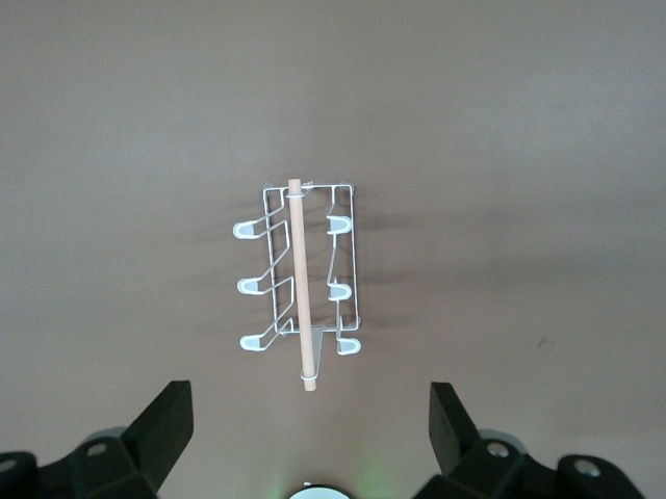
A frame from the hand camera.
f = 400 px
**Question:** From the fingertips, how would one move along the gripper's axes to arrive at the wooden rod?
A: right: 3.4 centimeters / down: 11.3 centimeters / forward: 27.9 centimeters
B: left: 3.4 centimeters / down: 11.3 centimeters / forward: 27.9 centimeters
C: left: 3.4 centimeters / up: 11.3 centimeters / forward: 27.9 centimeters
D: right: 3.4 centimeters / up: 11.3 centimeters / forward: 27.9 centimeters
**Answer:** C

